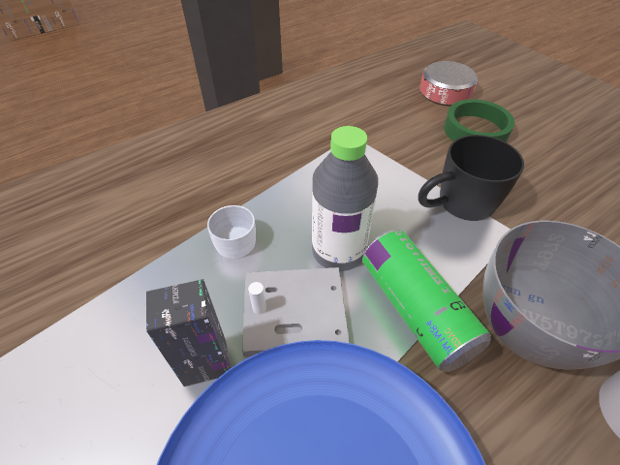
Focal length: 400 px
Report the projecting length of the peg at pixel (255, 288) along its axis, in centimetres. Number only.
3.6
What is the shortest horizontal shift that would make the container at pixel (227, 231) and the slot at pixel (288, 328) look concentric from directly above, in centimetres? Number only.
12.9
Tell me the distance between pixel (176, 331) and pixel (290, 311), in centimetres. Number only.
13.1
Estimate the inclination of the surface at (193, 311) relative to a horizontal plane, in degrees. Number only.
0
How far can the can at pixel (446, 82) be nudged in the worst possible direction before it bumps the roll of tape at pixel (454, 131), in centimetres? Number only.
1.8
